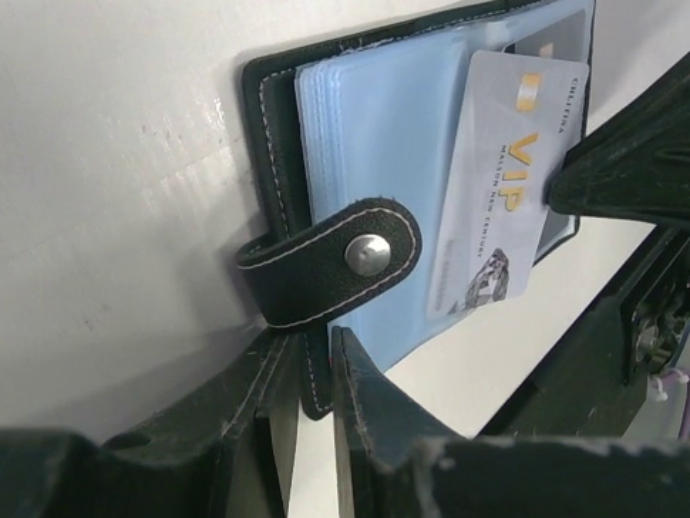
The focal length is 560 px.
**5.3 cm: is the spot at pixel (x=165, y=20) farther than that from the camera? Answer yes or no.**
Yes

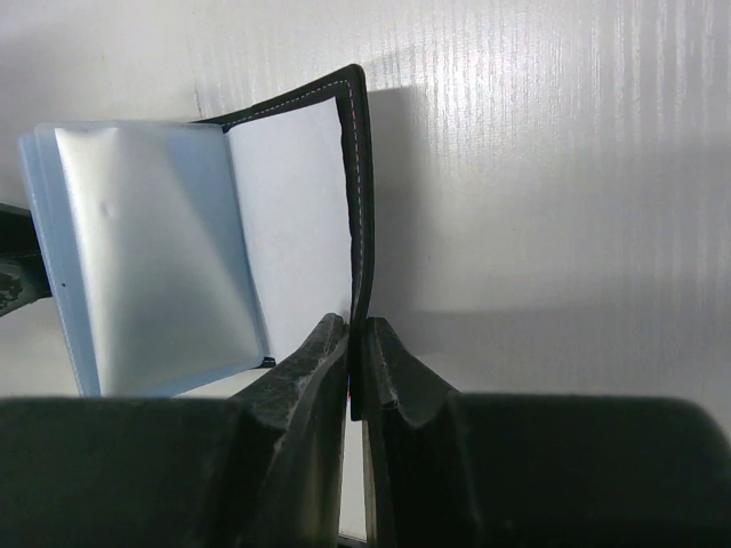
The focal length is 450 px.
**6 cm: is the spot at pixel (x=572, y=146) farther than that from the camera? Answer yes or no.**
Yes

